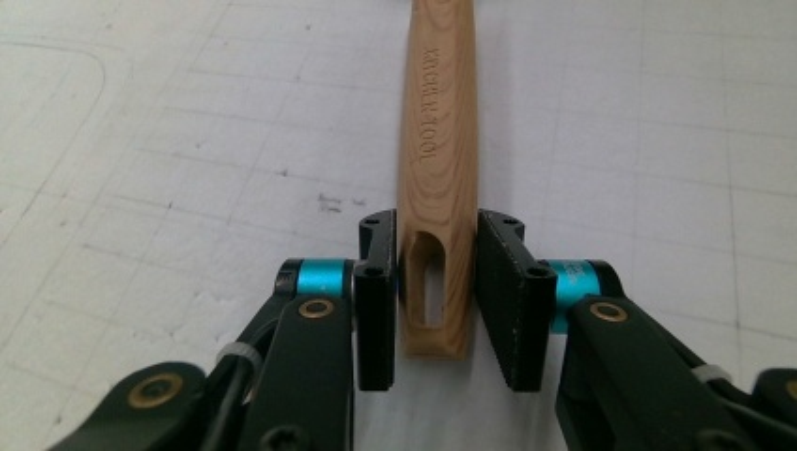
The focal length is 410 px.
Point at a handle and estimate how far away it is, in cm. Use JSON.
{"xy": [437, 141], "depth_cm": 9.8}
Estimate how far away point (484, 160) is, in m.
0.13
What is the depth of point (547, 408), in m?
0.10
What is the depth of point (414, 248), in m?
0.09
